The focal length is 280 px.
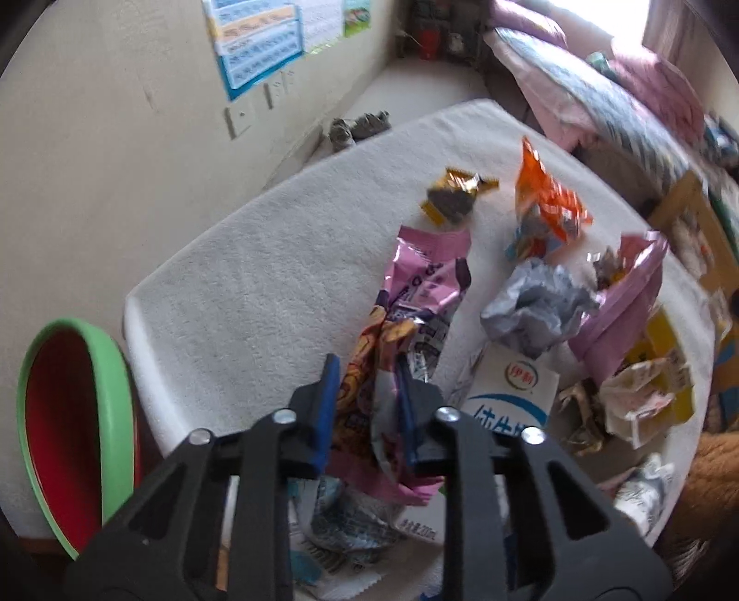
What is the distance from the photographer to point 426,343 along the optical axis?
0.402 ft

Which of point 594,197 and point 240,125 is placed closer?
point 594,197

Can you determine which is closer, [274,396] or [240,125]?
[274,396]

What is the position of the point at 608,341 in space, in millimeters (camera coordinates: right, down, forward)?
(156, 33, 134)

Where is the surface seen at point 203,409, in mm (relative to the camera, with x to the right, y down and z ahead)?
(-110, 79, 154)

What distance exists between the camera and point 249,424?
152 millimetres

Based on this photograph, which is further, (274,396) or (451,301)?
(274,396)

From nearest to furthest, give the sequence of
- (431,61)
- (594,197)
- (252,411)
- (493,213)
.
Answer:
(252,411) → (493,213) → (594,197) → (431,61)

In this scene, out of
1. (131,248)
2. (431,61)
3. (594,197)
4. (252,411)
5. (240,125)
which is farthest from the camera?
(431,61)

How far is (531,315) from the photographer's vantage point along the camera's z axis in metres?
0.127

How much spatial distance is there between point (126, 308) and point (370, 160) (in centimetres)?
27.5

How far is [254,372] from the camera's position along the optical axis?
0.169 m

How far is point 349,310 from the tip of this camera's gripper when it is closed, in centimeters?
6.5

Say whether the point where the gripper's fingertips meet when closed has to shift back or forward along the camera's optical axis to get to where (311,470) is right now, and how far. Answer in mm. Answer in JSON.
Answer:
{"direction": "back", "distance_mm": 69}

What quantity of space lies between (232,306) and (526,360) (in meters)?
0.195

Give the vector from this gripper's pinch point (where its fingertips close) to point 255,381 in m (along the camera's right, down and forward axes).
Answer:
(-0.072, 0.023, 0.035)

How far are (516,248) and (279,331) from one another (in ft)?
0.602

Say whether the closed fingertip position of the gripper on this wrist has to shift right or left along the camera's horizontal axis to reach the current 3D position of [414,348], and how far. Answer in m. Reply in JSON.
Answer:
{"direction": "right", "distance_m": 0.020}

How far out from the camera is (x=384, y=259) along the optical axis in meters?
0.211

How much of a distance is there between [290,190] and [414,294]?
178 millimetres

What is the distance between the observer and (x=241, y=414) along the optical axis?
0.155m

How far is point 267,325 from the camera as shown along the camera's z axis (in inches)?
7.28

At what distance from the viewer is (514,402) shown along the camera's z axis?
0.123 meters

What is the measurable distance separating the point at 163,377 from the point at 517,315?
0.231 metres

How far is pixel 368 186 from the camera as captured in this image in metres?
0.249

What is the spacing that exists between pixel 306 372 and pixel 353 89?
1.457 m

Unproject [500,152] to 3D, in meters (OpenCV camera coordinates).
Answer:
(0.160, -0.166, 0.287)
